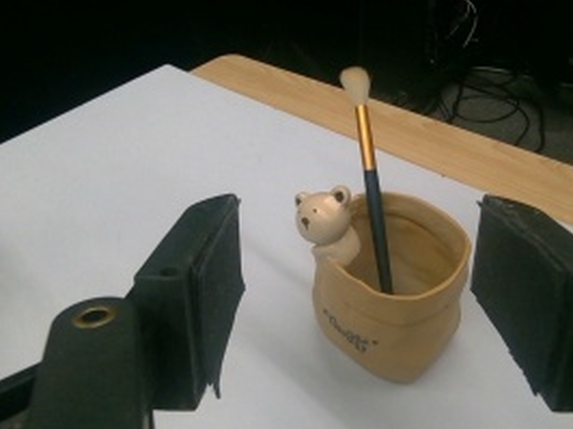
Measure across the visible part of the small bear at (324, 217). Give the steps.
Actual size ≈ 3.1 cm
Edges: (320, 193), (332, 257)
Size in the image = √((332 − 320)² + (257 − 193)²) = 65 px
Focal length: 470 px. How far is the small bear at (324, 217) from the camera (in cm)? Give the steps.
Depth = focal length × actual size / size in the image = 470 × 3.1 / 65 = 22.4 cm
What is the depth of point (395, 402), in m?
0.251
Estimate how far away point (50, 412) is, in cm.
5.0
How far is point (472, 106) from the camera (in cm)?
172.2
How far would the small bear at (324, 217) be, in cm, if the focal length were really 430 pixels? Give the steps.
Depth = focal length × actual size / size in the image = 430 × 3.1 / 65 = 20.5 cm
